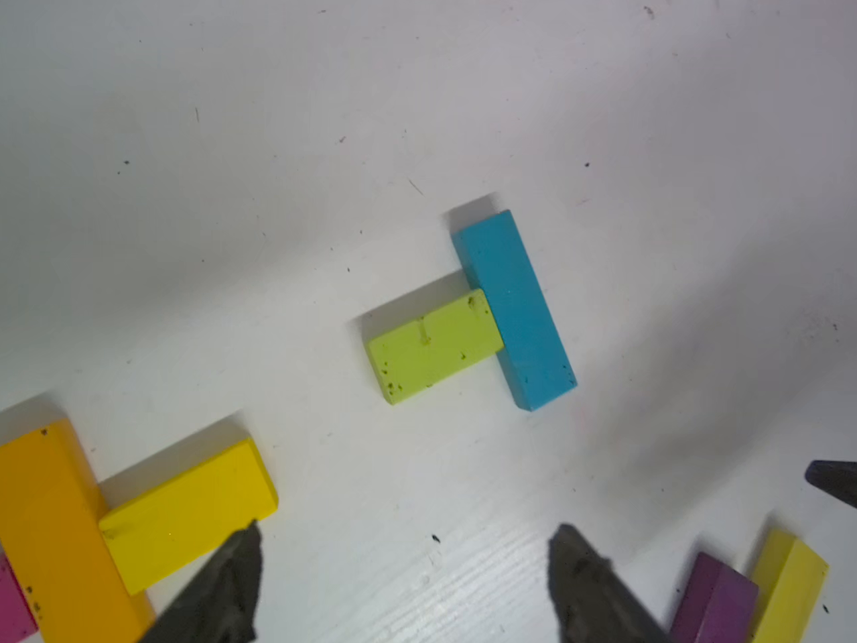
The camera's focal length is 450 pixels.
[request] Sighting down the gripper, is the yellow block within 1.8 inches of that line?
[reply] no
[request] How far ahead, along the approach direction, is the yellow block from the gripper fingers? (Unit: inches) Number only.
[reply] 2.4
